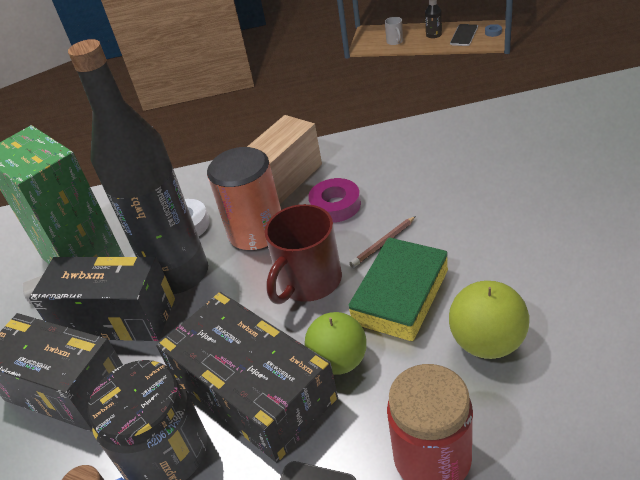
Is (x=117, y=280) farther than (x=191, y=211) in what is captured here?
No

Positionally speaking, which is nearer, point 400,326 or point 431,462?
point 431,462

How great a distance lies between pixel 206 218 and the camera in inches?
34.17

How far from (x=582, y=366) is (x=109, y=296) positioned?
1.582 ft

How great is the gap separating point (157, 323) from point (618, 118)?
2.188ft

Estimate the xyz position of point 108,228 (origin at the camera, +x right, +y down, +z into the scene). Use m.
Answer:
(-0.257, -0.014, 0.811)

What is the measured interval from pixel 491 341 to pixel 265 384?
0.213m

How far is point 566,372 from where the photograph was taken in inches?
25.13

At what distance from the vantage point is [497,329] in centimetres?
61.6

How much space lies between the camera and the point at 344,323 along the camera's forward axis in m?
0.650

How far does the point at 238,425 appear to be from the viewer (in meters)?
0.626

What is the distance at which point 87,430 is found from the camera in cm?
67.0

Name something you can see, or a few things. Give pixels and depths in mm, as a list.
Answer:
- box (53, 368): 643 mm
- bottle (138, 175): 675 mm

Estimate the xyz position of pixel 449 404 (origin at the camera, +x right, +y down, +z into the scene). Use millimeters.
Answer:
(101, 128, 519)

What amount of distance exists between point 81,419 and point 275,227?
28.2cm

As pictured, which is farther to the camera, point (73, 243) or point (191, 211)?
point (191, 211)

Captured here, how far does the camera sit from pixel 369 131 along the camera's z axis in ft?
3.207

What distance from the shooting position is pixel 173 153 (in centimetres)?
227.2
